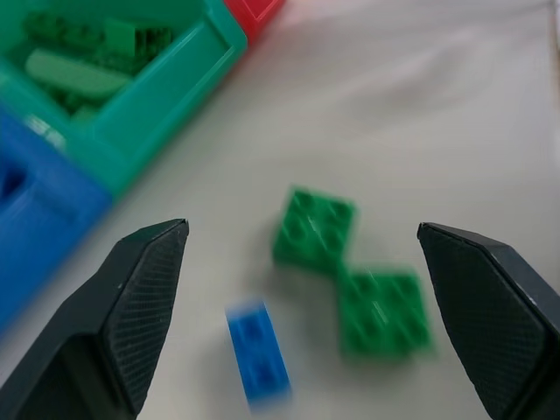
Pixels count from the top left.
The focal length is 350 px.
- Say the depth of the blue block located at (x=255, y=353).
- 127mm.
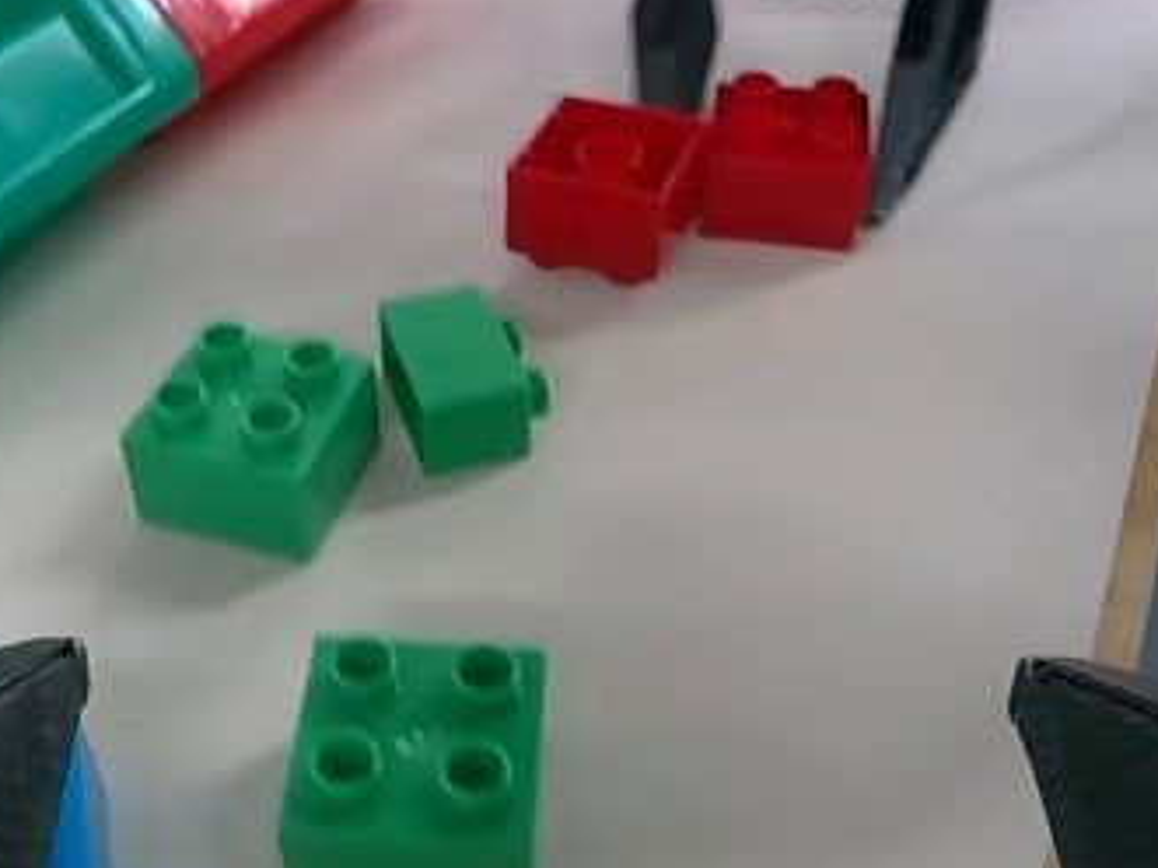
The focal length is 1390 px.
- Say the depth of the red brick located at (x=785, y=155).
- 263mm.
